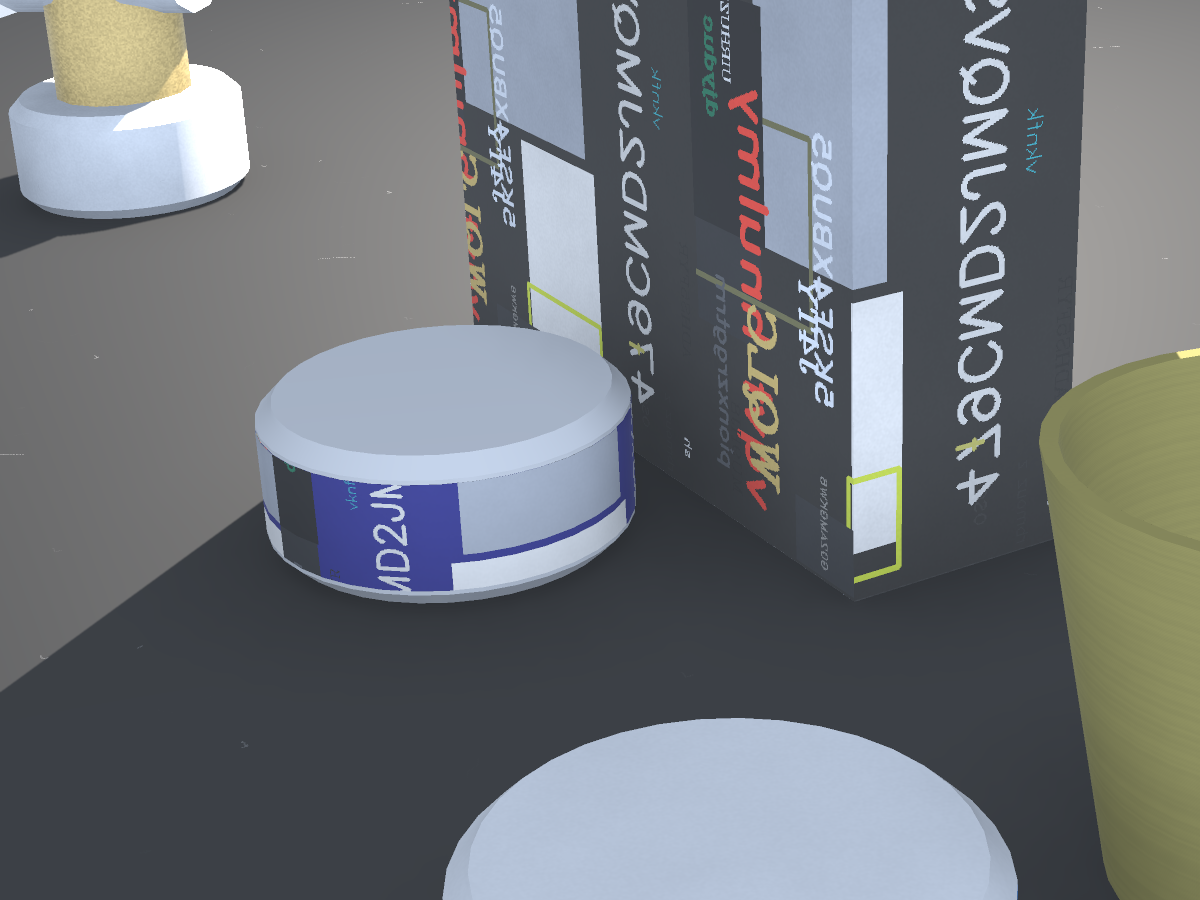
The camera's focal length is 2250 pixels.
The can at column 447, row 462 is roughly 82 mm across.
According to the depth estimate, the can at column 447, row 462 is 471 mm from the camera.
